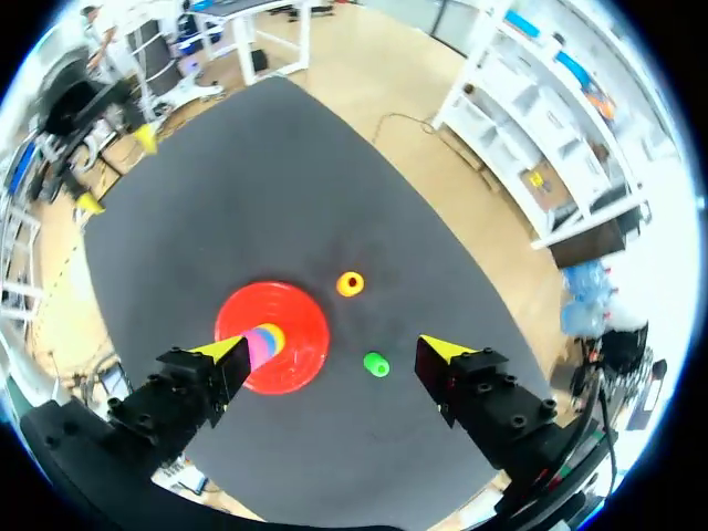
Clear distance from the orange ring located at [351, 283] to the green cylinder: 0.088 meters
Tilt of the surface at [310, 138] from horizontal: 0°
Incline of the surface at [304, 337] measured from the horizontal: 2°
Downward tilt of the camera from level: 76°
